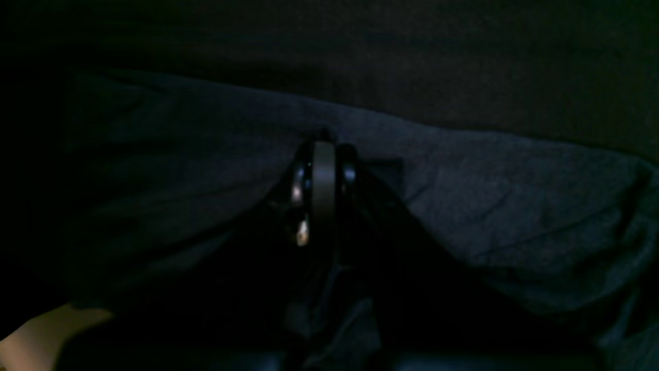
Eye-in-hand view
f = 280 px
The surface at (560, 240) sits fifteen centimetres from the camera.
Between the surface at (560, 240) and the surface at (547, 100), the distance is seven centimetres.
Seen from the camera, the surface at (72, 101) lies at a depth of twenty-two centimetres.
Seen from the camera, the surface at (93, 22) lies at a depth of twenty centimetres.
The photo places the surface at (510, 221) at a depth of fifteen centimetres.
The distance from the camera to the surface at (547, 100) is fourteen centimetres.
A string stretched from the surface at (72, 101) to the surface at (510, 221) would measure thirty-two centimetres.
